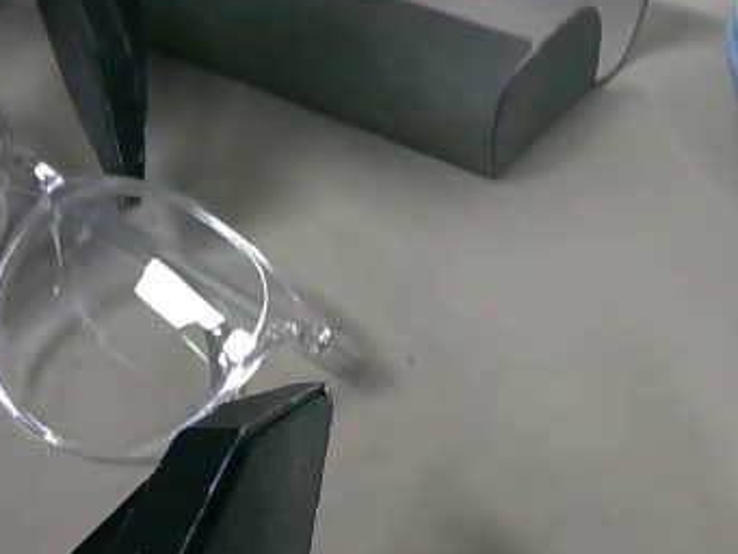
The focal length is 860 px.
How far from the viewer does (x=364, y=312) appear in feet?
0.522

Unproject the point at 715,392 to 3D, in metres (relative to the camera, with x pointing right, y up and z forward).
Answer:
(0.059, -0.020, 0.140)

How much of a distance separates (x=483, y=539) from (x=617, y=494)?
22mm

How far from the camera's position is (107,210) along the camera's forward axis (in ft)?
0.593

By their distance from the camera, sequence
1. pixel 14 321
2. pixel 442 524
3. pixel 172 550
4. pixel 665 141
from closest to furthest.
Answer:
1. pixel 172 550
2. pixel 442 524
3. pixel 14 321
4. pixel 665 141

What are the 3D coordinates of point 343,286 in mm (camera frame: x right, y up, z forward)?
(-5, -2, 164)

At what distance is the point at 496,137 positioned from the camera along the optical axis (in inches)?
6.96

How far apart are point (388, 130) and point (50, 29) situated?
75 millimetres

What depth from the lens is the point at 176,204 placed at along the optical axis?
18.3cm

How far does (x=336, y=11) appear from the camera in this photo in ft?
0.633

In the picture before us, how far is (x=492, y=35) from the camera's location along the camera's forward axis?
179mm

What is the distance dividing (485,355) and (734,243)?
6.2cm

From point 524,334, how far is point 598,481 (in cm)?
3.3

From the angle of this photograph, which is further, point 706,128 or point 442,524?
point 706,128

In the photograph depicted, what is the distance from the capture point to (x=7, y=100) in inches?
8.34

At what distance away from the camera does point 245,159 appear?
0.637 feet

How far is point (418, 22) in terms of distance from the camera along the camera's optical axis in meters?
0.184

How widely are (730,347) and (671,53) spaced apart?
0.110 metres

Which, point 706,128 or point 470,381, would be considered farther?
point 706,128

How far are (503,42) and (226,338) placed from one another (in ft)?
0.270

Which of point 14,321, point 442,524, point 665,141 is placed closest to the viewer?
point 442,524

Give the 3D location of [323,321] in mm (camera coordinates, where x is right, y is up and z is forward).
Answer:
(-8, -8, 158)

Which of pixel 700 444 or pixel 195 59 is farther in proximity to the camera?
pixel 195 59
